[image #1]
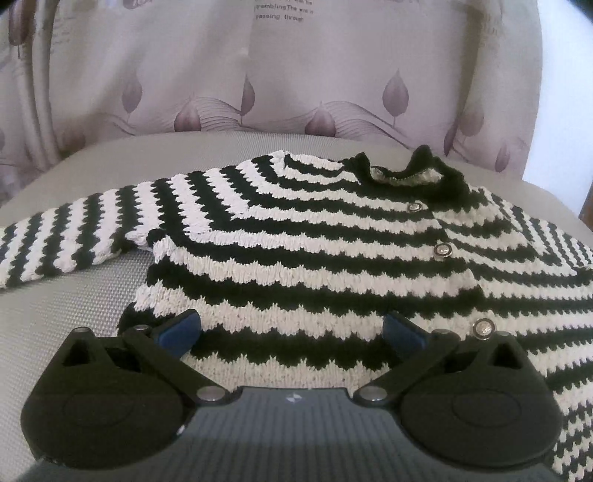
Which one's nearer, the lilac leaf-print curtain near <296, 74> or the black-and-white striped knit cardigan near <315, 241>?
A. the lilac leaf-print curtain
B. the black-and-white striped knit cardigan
B. the black-and-white striped knit cardigan

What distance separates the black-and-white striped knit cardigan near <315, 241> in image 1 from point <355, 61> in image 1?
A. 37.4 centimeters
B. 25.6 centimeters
A. 37.4 centimeters

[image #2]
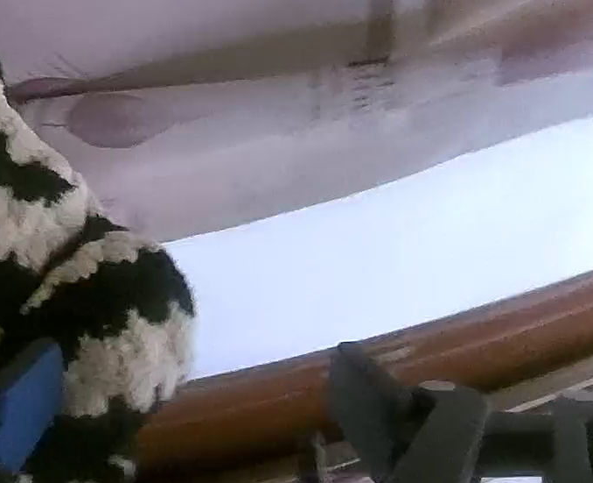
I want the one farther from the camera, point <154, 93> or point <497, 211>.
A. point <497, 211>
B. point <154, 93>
A. point <497, 211>

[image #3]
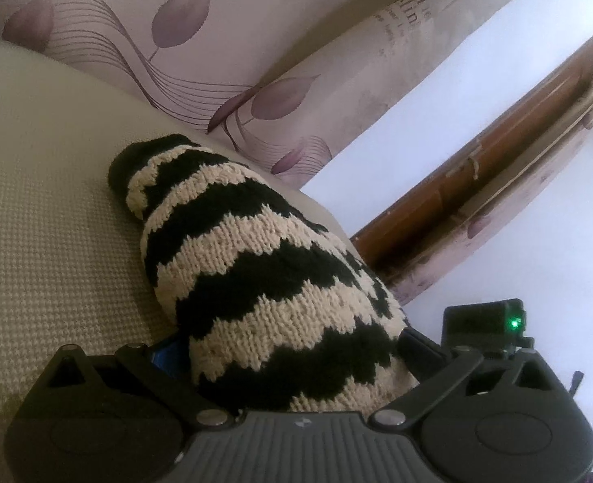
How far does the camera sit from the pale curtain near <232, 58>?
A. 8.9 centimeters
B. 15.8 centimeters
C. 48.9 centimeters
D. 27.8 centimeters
D. 27.8 centimeters

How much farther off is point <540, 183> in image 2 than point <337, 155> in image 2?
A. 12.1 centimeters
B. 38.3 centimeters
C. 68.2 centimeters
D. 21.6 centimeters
D. 21.6 centimeters

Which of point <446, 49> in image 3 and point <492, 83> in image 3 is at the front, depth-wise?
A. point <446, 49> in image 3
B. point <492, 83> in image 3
A. point <446, 49> in image 3

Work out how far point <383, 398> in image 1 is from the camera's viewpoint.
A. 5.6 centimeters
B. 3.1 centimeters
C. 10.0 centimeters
A. 5.6 centimeters

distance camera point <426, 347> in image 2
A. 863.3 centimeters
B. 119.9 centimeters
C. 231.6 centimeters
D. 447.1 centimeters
B. 119.9 centimeters

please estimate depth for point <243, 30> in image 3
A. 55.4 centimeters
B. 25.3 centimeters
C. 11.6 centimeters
B. 25.3 centimeters

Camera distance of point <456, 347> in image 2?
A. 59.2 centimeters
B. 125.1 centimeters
B. 125.1 centimeters

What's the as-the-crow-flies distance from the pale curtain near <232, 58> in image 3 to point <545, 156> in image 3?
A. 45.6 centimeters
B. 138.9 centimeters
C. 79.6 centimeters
B. 138.9 centimeters

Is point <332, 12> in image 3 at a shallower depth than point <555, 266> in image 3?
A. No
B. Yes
B. Yes

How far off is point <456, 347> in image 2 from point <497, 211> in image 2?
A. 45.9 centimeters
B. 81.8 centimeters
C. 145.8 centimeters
A. 45.9 centimeters

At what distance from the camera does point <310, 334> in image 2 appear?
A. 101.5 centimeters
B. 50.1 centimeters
A. 101.5 centimeters

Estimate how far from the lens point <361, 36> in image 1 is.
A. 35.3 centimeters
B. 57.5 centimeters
A. 35.3 centimeters

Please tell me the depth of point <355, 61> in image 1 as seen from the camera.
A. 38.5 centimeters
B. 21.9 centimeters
A. 38.5 centimeters

